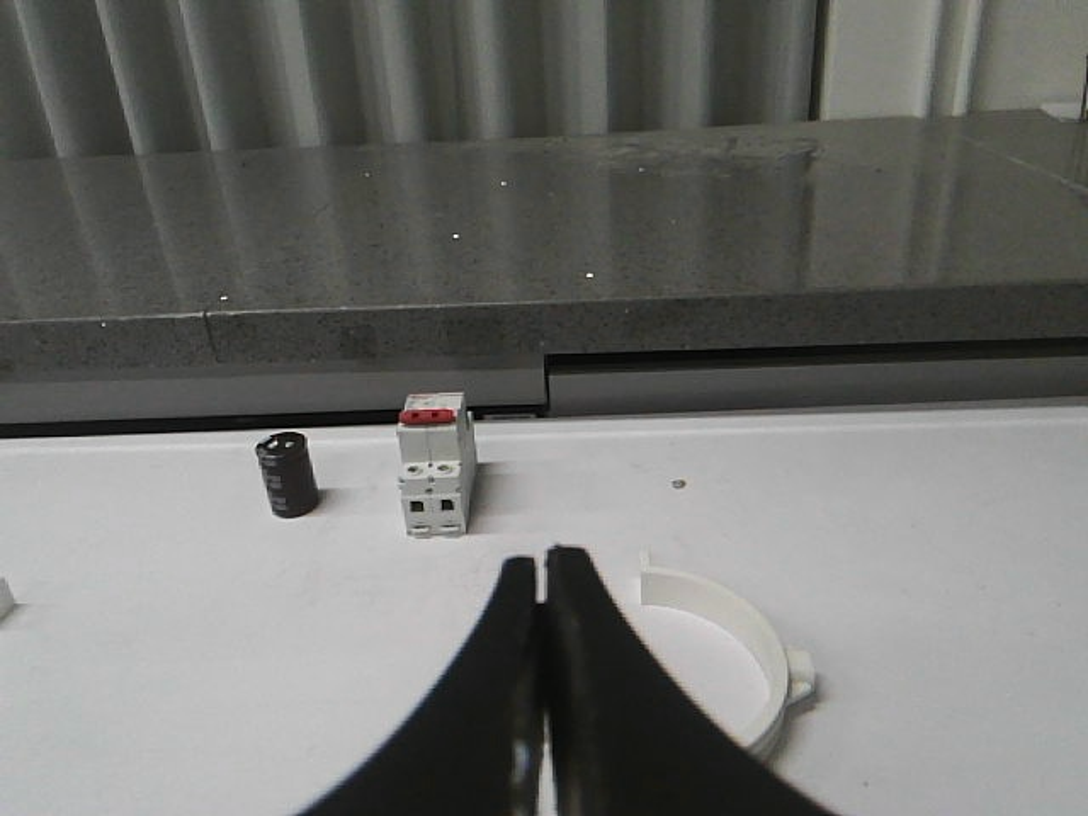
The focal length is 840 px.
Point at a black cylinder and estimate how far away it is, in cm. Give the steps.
Position in the image: (281, 451)
Edges: (277, 433), (299, 515)
Apparent size = sqrt((299 - 277)^2 + (515 - 433)^2) = 85 px
Physical size: about 5.3 cm
Distance from the camera = focal length * physical size / apparent size = 840 * 5.3 / 85 = 52.4 cm
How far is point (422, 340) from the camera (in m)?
0.58
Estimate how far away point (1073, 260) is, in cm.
56.9
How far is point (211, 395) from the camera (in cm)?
61.8
